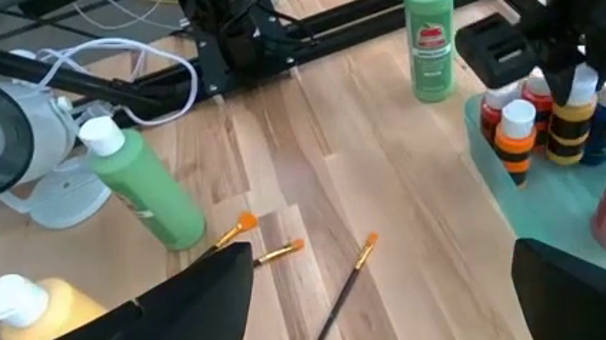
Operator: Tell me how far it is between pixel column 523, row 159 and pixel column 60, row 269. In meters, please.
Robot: Around 0.489m
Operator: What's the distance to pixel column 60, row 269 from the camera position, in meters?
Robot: Around 0.523m
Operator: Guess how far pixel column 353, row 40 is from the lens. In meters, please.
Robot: Around 0.638m
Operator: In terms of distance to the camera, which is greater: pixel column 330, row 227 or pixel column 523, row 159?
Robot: Pixel column 330, row 227
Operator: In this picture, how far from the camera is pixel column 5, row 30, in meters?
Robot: Around 2.684m
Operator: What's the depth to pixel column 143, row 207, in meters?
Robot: Around 0.436m
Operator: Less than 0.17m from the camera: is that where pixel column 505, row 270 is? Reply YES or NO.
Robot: NO
